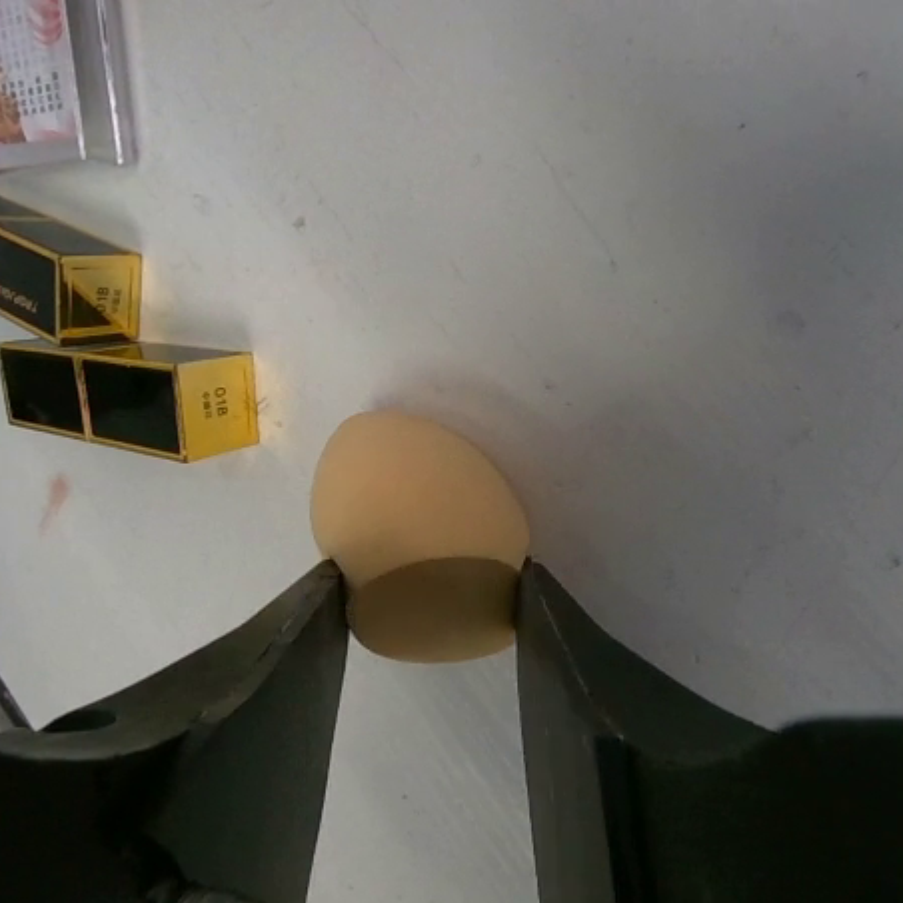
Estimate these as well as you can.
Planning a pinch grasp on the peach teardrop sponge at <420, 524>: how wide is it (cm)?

4.0 cm

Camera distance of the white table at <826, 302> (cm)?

11.8 cm

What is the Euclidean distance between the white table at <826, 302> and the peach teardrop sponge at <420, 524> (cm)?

7.3 cm

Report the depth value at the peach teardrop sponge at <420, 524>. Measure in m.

0.135 m

